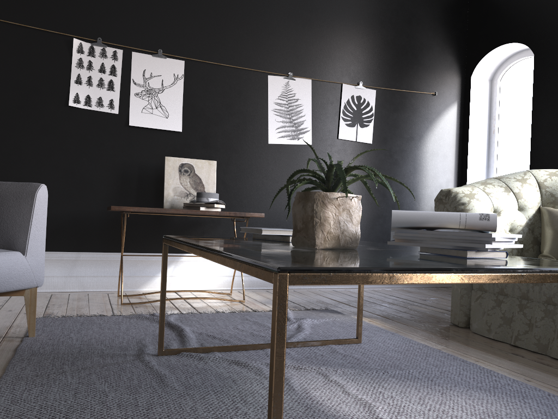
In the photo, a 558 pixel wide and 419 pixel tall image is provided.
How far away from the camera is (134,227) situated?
166 inches

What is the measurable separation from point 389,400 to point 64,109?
3.49m

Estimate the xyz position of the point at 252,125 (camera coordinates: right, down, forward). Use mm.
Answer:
(-252, -896, 4614)

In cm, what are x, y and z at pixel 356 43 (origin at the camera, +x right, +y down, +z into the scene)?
(80, -182, 503)

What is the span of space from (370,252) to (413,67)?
170 inches

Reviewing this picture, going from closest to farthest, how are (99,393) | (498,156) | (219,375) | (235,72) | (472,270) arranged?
(472,270), (99,393), (219,375), (235,72), (498,156)

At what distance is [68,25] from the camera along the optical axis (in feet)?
13.1

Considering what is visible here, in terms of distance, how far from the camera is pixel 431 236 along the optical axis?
1.53 m

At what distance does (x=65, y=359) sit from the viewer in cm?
213

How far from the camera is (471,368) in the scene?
2.26m

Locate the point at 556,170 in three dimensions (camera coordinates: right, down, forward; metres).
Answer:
(2.03, -0.36, 3.54)

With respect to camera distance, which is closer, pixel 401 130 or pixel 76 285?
pixel 76 285

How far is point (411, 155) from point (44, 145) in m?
3.63

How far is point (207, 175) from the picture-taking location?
13.6 ft

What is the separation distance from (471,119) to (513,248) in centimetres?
262

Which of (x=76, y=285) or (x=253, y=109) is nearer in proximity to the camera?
(x=76, y=285)

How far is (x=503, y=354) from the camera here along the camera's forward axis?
2.58 m

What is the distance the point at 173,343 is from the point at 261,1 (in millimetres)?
3499

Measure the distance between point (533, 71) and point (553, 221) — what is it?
2.18 metres

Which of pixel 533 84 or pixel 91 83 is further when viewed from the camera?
pixel 533 84

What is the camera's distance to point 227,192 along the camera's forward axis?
4.53 meters

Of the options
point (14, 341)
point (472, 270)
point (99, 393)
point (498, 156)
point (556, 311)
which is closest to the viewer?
point (472, 270)

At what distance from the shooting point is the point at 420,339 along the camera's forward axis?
2837 mm
